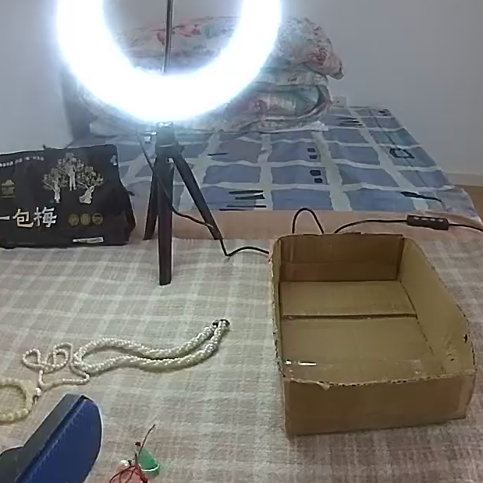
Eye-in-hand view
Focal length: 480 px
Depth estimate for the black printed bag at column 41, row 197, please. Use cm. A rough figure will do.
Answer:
64cm.
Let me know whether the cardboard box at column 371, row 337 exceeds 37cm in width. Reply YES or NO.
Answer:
NO.
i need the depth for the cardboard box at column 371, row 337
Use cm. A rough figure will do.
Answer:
50cm.
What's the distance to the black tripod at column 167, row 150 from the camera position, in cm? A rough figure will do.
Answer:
59cm.
